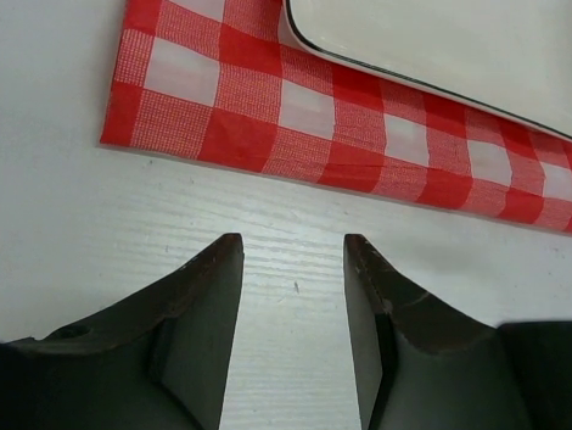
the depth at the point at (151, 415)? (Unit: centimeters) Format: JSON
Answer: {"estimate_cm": 6.9}
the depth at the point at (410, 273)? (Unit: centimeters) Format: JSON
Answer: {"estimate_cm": 27.3}
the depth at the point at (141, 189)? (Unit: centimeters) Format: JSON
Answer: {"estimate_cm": 22.4}
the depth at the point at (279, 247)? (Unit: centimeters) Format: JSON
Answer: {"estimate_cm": 24.4}
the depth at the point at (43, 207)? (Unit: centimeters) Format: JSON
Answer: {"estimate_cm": 20.6}
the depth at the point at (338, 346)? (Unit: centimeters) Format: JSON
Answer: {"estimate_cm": 24.6}
